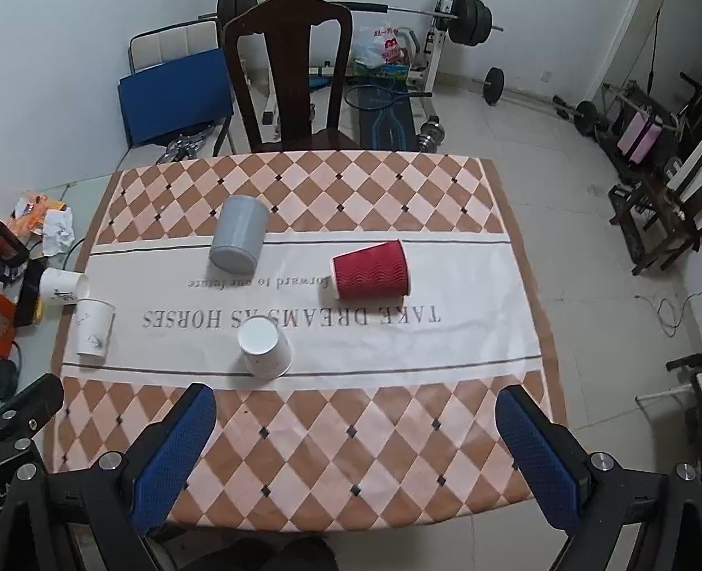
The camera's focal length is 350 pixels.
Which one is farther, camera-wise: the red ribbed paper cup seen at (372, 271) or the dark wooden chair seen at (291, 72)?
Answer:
It's the dark wooden chair.
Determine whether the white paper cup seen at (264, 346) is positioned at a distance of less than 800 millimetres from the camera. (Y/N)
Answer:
Y
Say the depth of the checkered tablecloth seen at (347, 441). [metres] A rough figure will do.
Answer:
It's roughly 0.43 metres from the lens.
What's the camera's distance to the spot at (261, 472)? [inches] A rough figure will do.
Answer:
The depth is 16 inches.
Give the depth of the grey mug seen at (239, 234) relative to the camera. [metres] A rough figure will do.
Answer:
That's 0.49 metres.
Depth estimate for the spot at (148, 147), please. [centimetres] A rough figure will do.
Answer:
Estimated at 113 centimetres.
